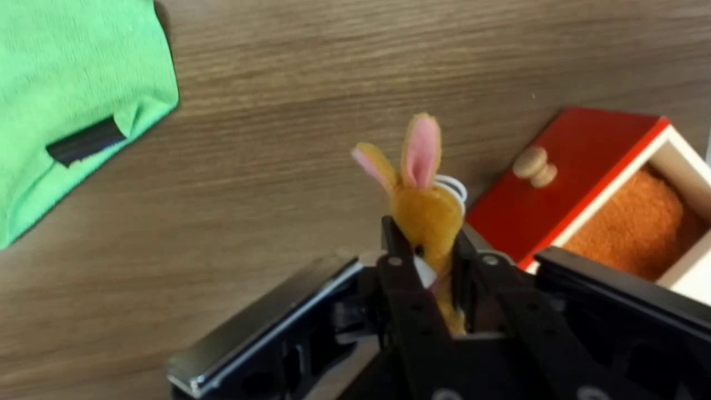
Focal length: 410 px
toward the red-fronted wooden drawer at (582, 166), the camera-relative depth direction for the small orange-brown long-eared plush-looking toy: farther
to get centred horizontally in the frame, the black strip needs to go right.
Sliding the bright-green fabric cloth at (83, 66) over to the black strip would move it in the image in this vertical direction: down.
